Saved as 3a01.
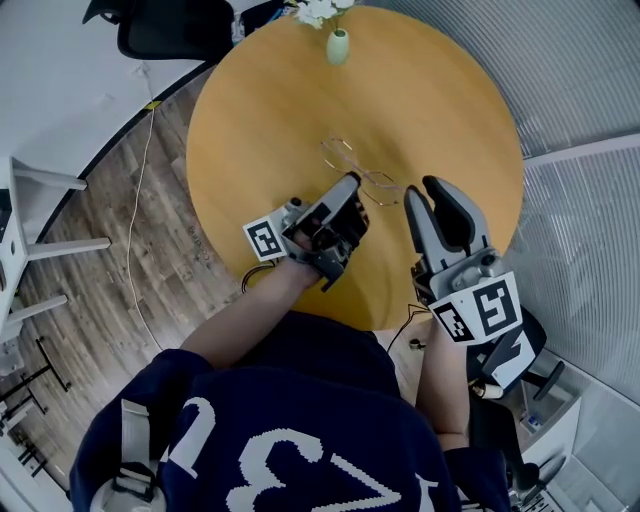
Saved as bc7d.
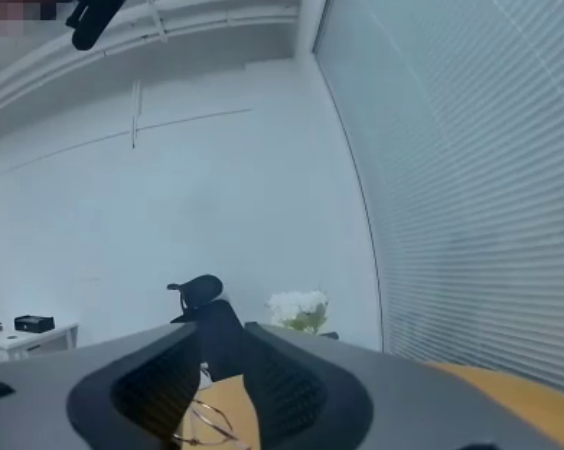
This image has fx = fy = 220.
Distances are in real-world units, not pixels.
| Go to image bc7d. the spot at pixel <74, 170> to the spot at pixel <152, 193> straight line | 0.781 metres. |
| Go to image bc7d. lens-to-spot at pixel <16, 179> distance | 1.046 metres. |
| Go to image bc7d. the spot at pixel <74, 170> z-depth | 1.174 metres. |
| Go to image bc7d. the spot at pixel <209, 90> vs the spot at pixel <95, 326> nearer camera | The spot at pixel <95, 326>. |
